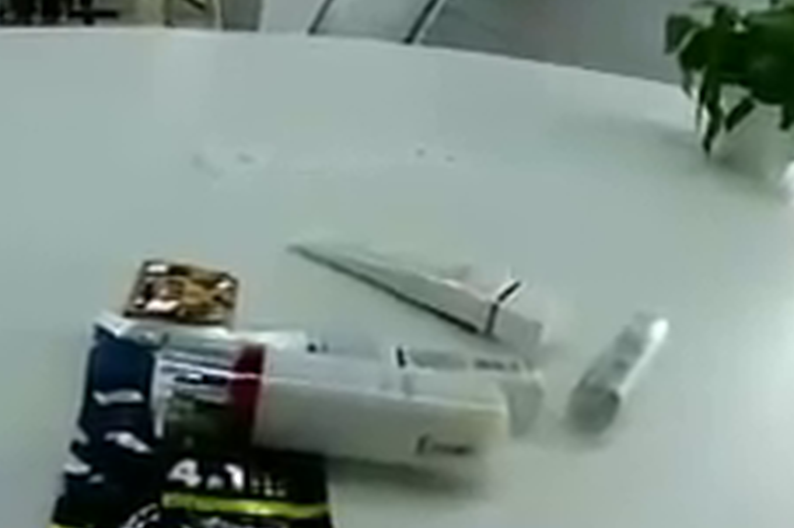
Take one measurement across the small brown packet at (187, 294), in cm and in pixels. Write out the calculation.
Real size ~ 6.4 cm
Endpoints: (134, 286), (234, 301)
Size in pixels = sqrt((234 - 134)**2 + (301 - 286)**2) = 101 px
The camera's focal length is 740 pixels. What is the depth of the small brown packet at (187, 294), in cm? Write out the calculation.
Distance from the camera = focal length * real size / size in pixels = 740 * 6.4 / 101 = 46.9 cm
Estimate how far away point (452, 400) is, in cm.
33.4
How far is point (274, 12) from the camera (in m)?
2.92
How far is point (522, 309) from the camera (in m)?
0.45
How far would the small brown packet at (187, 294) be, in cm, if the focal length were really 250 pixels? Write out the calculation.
Distance from the camera = focal length * real size / size in pixels = 250 * 6.4 / 101 = 15.8 cm
